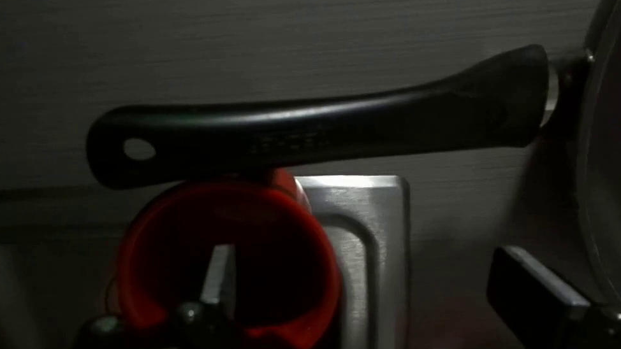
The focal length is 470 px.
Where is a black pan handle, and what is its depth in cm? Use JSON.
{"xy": [310, 131], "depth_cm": 17.0}
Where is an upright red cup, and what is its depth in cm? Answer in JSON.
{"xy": [262, 254], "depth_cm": 21.5}
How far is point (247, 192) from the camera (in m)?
0.182
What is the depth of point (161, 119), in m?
0.165
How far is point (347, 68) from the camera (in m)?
0.238
